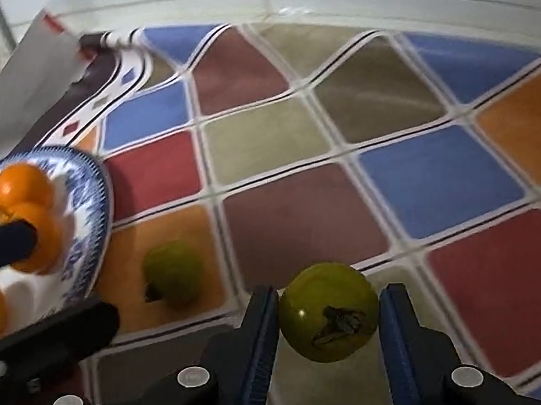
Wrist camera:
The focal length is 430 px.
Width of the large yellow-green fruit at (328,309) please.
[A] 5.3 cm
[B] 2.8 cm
B
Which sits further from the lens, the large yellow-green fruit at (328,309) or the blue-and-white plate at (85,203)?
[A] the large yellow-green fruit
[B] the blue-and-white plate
B
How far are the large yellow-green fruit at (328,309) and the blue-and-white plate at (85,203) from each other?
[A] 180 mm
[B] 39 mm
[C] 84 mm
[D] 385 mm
A
